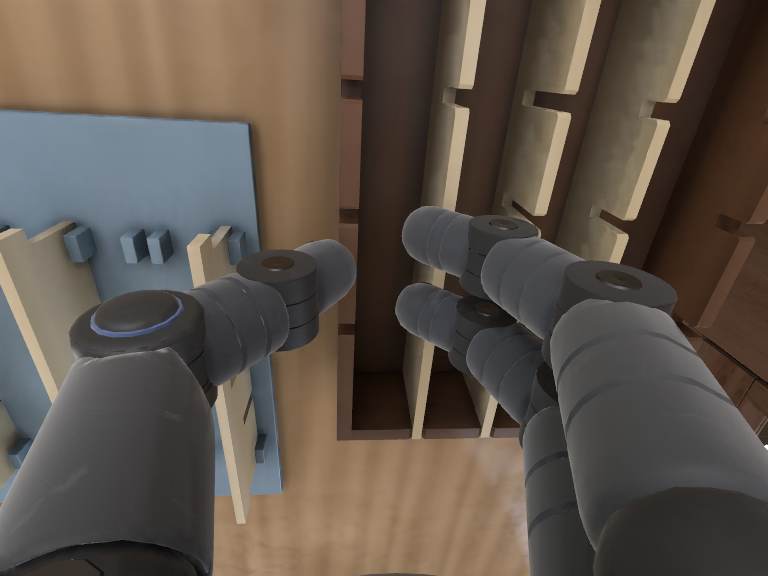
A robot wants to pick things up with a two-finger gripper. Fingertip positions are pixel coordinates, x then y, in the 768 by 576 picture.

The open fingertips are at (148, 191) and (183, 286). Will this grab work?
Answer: Yes

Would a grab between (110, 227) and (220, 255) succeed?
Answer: No

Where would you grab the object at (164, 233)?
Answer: [[153, 198], [177, 281]]

